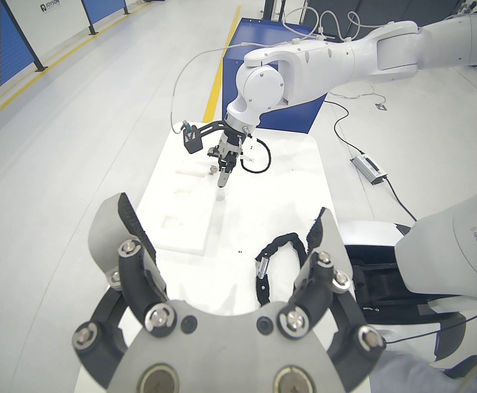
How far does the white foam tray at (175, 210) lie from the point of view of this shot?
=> Looks like 49.0 cm.
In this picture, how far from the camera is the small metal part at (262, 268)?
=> About 41.5 cm.
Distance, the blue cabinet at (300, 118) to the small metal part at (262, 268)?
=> roughly 65.3 cm
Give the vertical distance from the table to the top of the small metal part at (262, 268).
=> It reaches 3.8 cm.
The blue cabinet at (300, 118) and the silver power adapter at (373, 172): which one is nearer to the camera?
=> The nearer one is the blue cabinet.
